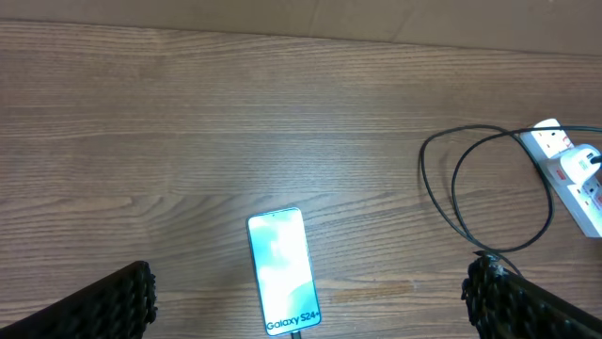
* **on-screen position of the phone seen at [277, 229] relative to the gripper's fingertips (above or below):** above
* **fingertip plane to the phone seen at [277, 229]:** 27.2cm
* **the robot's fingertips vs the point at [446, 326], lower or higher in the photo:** higher
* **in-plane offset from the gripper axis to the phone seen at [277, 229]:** left by 3.4cm, down by 18.7cm
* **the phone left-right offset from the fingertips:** left by 3.4cm
